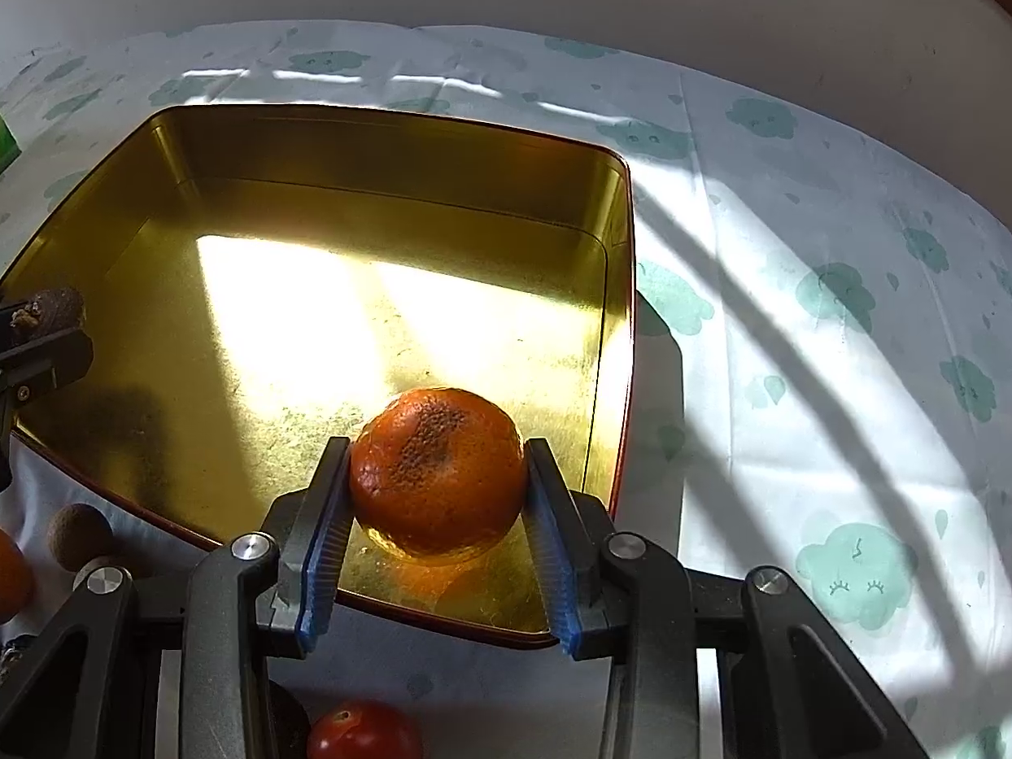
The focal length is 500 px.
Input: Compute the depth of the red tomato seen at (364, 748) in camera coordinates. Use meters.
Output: 0.087 meters
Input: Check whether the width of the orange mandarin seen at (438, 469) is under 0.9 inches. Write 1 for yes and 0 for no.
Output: 0
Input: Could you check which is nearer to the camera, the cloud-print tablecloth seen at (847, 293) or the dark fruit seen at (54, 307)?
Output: the dark fruit
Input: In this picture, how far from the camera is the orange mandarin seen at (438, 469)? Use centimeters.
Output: 9.7 centimeters
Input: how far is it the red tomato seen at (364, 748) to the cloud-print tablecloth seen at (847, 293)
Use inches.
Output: 11.4 inches
